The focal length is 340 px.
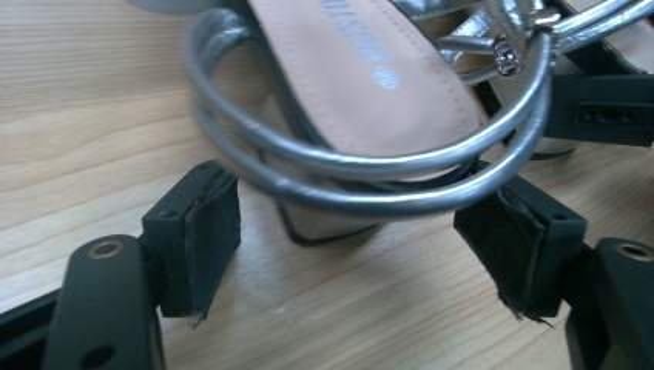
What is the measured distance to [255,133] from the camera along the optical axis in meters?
0.066

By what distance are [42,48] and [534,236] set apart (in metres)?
0.170

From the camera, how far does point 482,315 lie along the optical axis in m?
0.122

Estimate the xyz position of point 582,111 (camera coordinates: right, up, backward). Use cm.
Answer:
(9.7, 2.8, -12.6)

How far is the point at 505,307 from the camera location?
0.413ft

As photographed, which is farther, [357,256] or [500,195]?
[357,256]

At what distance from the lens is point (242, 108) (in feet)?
0.441

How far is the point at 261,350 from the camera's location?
3.94 inches

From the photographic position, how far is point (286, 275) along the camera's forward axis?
0.365 feet

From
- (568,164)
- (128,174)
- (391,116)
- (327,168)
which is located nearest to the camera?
(327,168)

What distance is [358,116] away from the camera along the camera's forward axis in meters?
0.083

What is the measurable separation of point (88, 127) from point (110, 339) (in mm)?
97

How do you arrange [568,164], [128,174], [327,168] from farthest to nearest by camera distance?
[568,164] → [128,174] → [327,168]

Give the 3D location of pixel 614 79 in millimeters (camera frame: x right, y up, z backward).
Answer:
(101, 37, -117)

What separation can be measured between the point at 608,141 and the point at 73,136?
0.636 ft

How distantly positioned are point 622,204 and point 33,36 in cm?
26.9

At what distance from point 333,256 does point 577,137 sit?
10.7 centimetres

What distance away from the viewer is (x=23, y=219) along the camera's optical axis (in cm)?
9.9

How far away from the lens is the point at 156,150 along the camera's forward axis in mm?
118

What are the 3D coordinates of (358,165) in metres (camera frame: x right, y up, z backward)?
(0.006, 0.004, -0.063)

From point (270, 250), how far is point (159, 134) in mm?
58

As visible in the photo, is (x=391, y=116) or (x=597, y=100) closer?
(x=391, y=116)

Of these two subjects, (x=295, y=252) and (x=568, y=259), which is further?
(x=295, y=252)
